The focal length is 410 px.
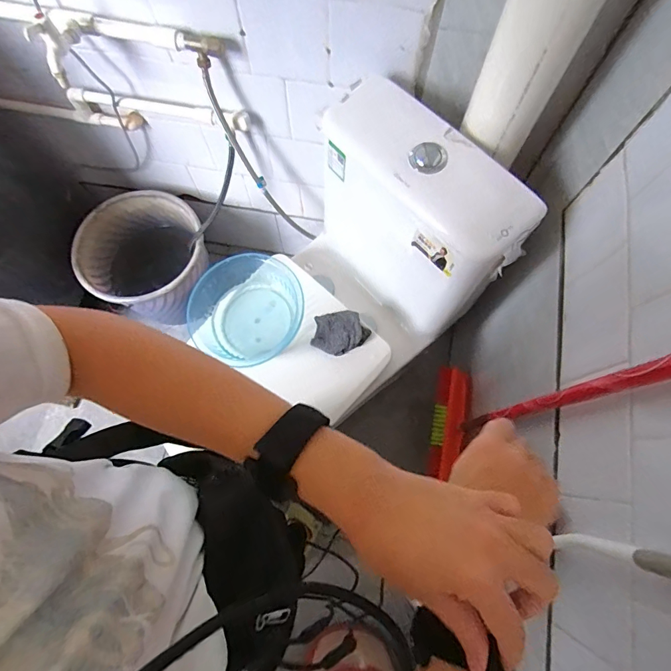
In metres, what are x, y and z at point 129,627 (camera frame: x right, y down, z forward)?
(-0.118, 0.167, 0.239)

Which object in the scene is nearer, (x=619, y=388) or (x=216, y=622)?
(x=216, y=622)

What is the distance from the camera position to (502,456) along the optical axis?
0.304m

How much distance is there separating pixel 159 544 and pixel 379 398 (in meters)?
0.902

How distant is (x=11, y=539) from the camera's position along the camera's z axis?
205 millimetres

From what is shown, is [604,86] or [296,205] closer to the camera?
[604,86]

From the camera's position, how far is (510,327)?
0.860 meters

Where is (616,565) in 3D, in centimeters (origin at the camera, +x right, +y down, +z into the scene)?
(27.7, 22.6, 40.7)

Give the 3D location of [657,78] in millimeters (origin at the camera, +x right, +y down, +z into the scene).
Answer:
(390, -311, 498)

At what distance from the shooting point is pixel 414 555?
0.707 feet

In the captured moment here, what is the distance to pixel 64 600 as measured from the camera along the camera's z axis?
8.88 inches

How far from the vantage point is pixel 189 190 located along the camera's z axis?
3.954 feet

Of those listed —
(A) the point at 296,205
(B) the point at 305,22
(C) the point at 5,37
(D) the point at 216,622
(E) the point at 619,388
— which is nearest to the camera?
(D) the point at 216,622

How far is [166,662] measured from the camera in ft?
0.504

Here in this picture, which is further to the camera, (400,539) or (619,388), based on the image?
(619,388)

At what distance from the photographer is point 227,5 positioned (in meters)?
0.672

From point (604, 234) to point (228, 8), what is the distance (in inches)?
26.75

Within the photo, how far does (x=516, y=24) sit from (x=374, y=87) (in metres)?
0.247

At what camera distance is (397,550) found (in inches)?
8.58

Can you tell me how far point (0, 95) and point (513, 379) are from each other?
4.183 feet

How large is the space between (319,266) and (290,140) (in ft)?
0.952

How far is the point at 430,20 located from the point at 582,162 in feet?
1.071

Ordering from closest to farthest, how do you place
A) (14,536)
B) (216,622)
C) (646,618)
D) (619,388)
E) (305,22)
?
(216,622) < (14,536) < (646,618) < (619,388) < (305,22)
